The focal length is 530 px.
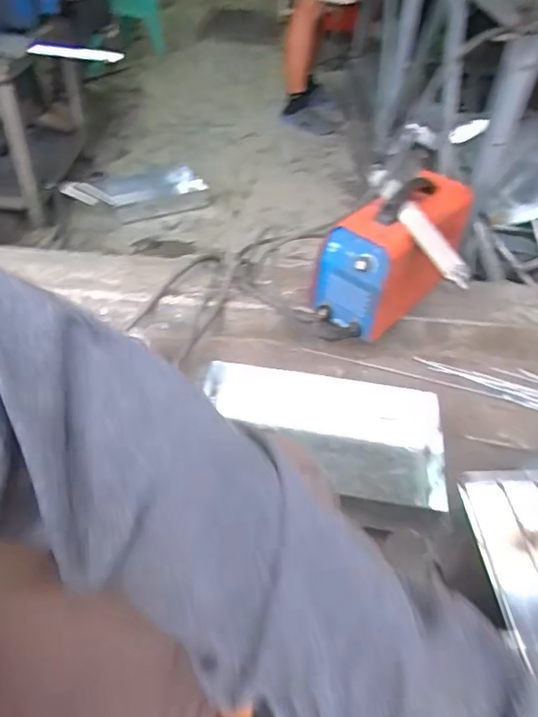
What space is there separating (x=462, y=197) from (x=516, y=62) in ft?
1.03

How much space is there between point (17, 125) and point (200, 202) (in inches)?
29.32

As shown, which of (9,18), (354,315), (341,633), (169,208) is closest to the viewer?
(341,633)

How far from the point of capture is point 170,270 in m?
1.13

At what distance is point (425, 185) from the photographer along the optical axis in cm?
100.4

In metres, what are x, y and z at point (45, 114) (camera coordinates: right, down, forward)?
(-0.842, -0.918, 2.012)

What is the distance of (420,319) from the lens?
1073mm

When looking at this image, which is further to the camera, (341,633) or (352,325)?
(352,325)

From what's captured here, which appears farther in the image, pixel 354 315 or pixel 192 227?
pixel 192 227

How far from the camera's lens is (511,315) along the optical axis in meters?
1.08

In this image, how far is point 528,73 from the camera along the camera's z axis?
3.608 feet

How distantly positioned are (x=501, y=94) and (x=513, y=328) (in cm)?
49.6

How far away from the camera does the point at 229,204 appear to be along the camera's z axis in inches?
82.00

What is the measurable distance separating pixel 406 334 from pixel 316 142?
186.7cm

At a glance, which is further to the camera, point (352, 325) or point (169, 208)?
point (169, 208)

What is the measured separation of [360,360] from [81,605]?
888 mm

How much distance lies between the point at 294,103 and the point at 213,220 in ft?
3.38

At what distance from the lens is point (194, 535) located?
0.612ft

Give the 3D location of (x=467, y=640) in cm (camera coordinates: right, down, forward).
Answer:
(7.8, 11.1, 21.1)

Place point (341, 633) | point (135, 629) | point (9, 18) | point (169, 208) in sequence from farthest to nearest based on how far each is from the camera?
point (169, 208) → point (9, 18) → point (135, 629) → point (341, 633)

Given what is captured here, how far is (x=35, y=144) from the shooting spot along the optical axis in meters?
2.19

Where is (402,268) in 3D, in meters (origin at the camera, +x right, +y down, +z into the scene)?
(0.231, -0.156, 0.928)

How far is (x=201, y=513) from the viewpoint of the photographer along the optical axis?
18.7 centimetres
